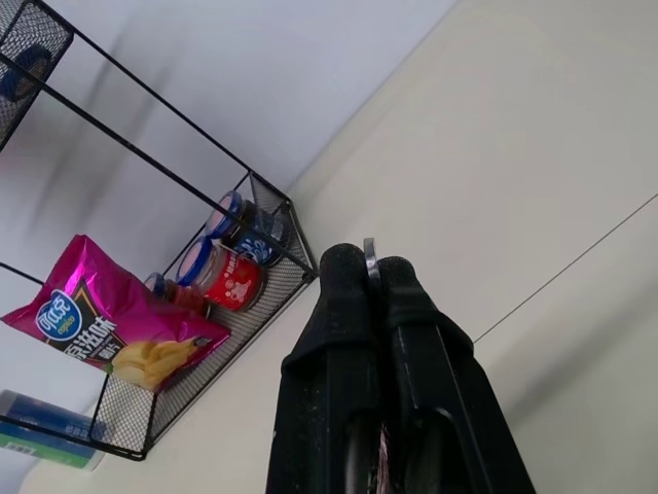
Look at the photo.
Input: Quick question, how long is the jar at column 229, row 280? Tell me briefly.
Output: The longest visible dimension of the jar at column 229, row 280 is 0.096 m.
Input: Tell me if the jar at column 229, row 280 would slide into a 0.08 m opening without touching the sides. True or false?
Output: true
